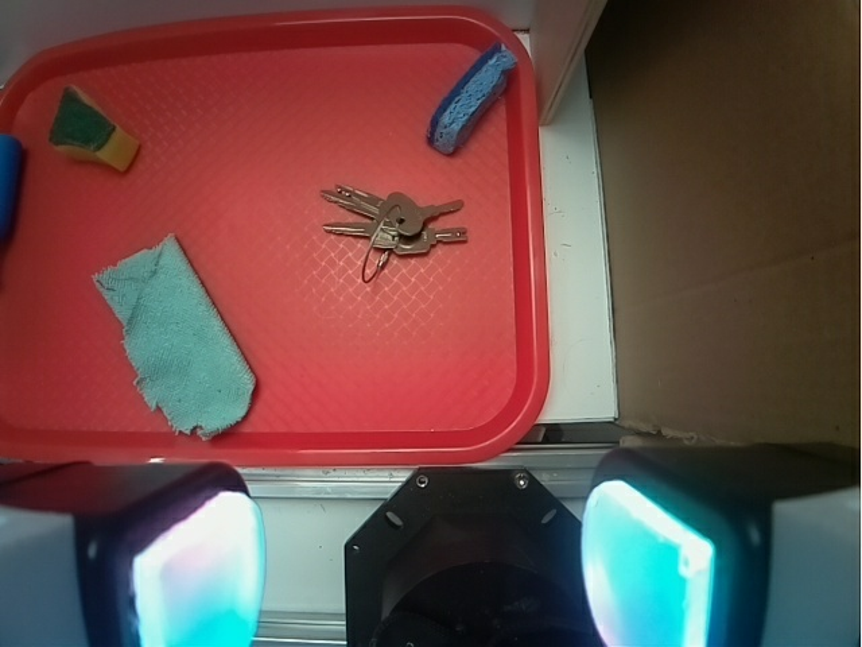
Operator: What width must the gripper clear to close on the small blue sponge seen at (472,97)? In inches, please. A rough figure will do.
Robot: About 1 inch
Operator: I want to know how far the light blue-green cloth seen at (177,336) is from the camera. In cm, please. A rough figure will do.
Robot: About 28 centimeters
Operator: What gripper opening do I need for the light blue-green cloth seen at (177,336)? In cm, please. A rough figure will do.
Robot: About 7 centimeters
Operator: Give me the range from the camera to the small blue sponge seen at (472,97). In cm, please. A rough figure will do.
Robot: About 28 centimeters
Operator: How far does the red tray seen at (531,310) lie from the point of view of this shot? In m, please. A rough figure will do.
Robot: About 0.28 meters
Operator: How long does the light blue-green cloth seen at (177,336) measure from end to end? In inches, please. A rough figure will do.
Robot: About 5 inches
